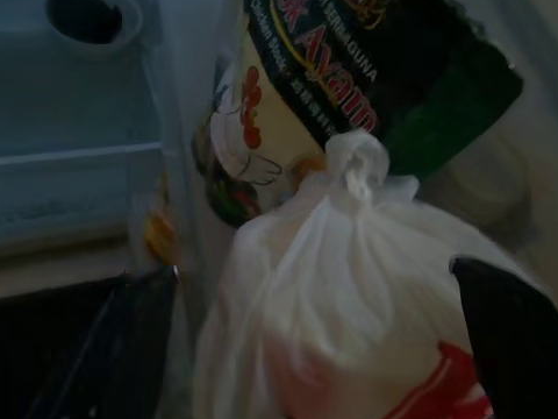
What's the length of the vector from the bag at pixel (x=331, y=309) to point (x=392, y=325) (cm)?
1.6 cm
what depth is point (x=392, y=325) at
(A) 4.0 cm
(B) 22.1 cm
(C) 7.1 cm
(D) 12.5 cm
D
Checking: how far is point (x=402, y=240) from point (x=514, y=290)?
(A) 9.5 cm
(B) 4.5 cm
B
Point (x=402, y=240) or point (x=471, y=275): which one is nearer the camera?
(A) point (x=471, y=275)
(B) point (x=402, y=240)
A
Relative to point (x=514, y=290), how far back does point (x=352, y=270) sit?
(A) 7.6 cm
(B) 2.5 cm
(C) 4.3 cm
C
How far from the camera would you say the bag at pixel (x=331, y=309) is?
(A) 12.9 cm
(B) 3.7 cm
(C) 5.6 cm
(D) 8.5 cm
A
What depth does the camera see point (x=323, y=345) at?
(A) 12.6 cm
(B) 23.6 cm
(C) 6.7 cm
A
